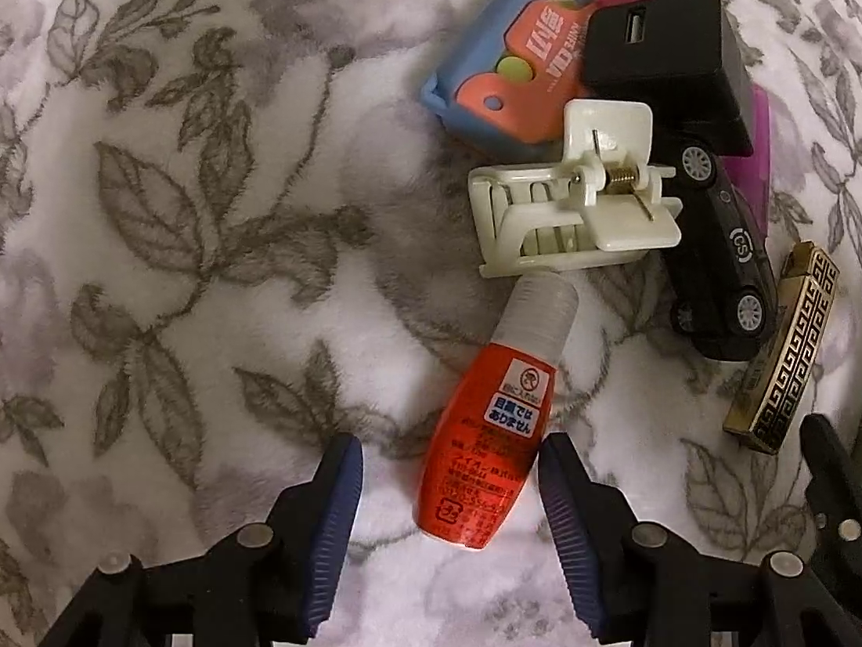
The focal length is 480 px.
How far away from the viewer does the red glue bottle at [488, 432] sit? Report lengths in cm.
About 11 centimetres.
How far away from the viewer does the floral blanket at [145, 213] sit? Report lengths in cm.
About 12 centimetres.
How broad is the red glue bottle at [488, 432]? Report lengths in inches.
About 1 inch.
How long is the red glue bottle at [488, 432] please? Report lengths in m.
About 0.07 metres.
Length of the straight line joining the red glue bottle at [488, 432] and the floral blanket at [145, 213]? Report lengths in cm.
About 12 centimetres.
